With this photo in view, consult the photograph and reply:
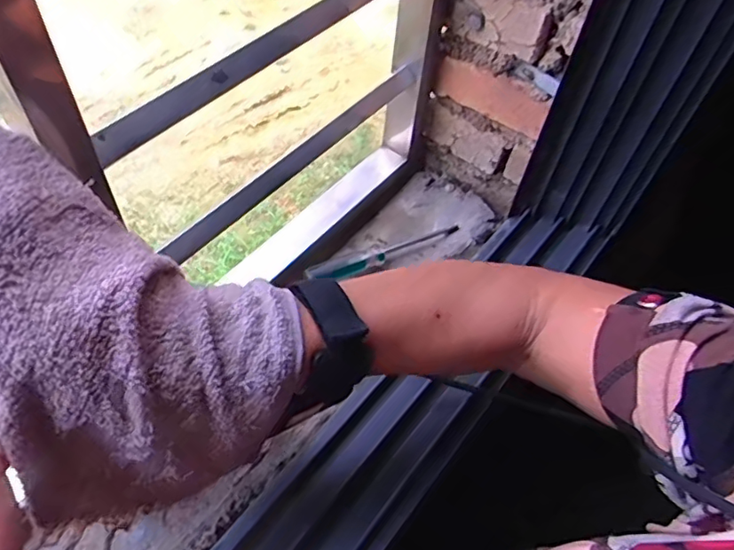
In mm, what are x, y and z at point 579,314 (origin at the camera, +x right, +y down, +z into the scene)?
(115, 21, 316)

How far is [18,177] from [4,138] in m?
0.025

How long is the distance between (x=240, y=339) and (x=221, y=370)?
0.017 metres

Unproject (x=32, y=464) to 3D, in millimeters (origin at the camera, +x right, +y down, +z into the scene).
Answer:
(-139, 79, 230)

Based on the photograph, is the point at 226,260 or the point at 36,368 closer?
the point at 36,368

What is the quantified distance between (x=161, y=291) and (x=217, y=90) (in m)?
0.168

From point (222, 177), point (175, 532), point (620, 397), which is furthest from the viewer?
point (222, 177)

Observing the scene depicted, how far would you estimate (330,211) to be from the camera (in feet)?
2.211

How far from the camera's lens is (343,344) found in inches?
11.09

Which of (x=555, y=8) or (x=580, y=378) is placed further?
(x=555, y=8)

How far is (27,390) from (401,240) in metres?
0.437

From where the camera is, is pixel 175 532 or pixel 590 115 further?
pixel 590 115

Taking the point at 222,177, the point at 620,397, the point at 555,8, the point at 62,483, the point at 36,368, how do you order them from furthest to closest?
the point at 222,177
the point at 555,8
the point at 620,397
the point at 62,483
the point at 36,368

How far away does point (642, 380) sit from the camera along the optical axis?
0.278m

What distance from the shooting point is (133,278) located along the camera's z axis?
0.771 ft

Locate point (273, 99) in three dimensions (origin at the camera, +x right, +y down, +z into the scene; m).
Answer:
(-0.441, -0.827, 2.666)

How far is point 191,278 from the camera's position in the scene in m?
1.914

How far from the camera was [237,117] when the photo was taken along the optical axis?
250.5cm

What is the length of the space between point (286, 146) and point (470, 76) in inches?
80.61

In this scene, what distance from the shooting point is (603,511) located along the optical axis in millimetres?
529

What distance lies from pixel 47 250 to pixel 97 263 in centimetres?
2.0

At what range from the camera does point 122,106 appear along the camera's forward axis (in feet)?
8.335

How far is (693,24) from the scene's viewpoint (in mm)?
406
